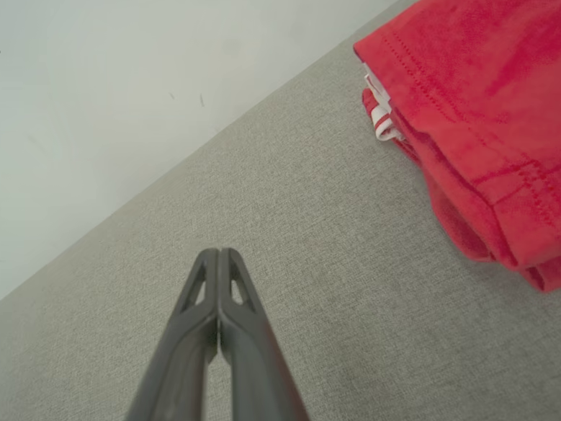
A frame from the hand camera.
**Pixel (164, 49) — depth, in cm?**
I'd estimate 50.5 cm.

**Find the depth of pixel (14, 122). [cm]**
Close to 51.6 cm.

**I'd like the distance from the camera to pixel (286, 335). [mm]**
It's 197 mm away.

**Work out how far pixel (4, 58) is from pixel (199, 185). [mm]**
The distance is about 387 mm.

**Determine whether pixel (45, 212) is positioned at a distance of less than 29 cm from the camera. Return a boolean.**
False

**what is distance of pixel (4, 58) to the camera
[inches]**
Approximately 18.2 in.

